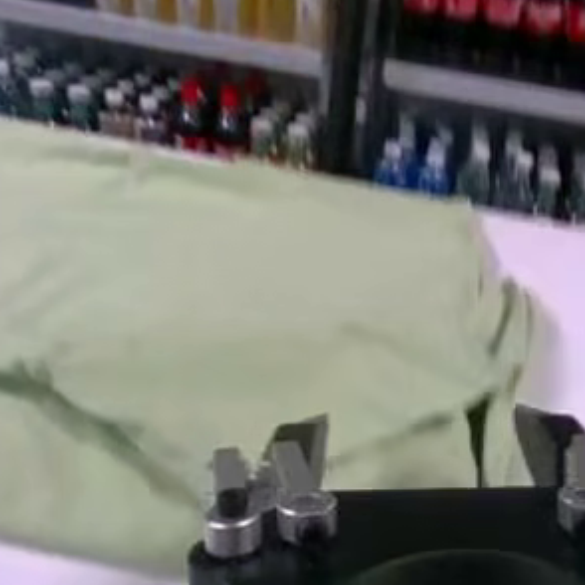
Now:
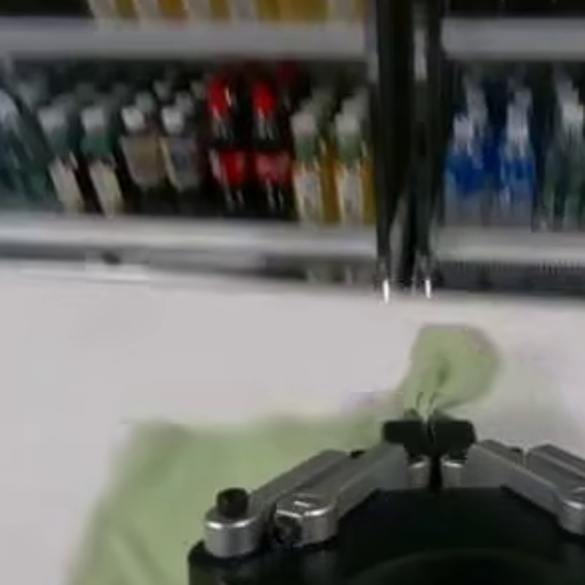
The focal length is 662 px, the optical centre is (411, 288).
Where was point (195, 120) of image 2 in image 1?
[168, 106]
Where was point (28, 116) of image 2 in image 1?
[19, 81]
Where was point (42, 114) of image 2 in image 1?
[32, 81]
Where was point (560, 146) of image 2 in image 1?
[469, 174]
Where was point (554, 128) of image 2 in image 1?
[466, 160]
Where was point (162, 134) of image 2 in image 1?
[137, 114]
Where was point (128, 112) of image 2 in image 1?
[110, 91]
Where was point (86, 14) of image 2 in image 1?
[91, 2]
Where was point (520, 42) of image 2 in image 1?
[445, 86]
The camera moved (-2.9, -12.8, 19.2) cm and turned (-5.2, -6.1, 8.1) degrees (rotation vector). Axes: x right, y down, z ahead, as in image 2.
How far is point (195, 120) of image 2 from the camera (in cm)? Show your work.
In image 1: (168, 106)
Lens distortion: small
With the camera's turn undone = (168, 106) rotated by (5.2, 6.1, -8.1) degrees = (213, 79)
Parallax in y = 79 - 120 = -41 px
Pixels from centre = 79 - 288 = -209 px
Depth = (focal length × move down - pixels from centre × move ahead) / parallax = (662 × (-12.8) - (-209) × 19.2) / (-41) = (-8473.6 - (-4012.8)) / (-41) = -4460.8 / (-41) = 108.8 cm
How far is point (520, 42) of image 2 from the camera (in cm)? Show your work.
In image 1: (445, 86)
Lens distortion: small
With the camera's turn undone = (445, 86) rotated by (5.2, 6.1, -8.1) degrees = (484, 8)
Parallax in x = 484 - 520 = -36 px
Pixels from centre = 484 - 411 = 73 px
Depth = (focal length × move right - pixels from centre × move ahead) / parallax = (662 × (-2.9) - 73 × 19.2) / (-36) = (-1919.8 - 1401.6) / (-36) = -3321.4 / (-36) = 92.3 cm
